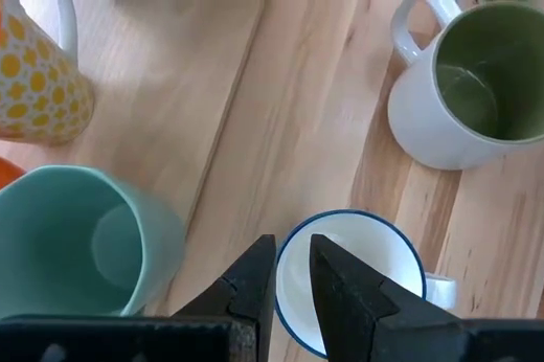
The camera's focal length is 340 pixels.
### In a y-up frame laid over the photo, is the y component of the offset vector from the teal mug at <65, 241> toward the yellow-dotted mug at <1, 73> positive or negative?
Positive.

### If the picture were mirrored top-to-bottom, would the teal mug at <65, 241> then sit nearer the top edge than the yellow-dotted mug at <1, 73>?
Yes.

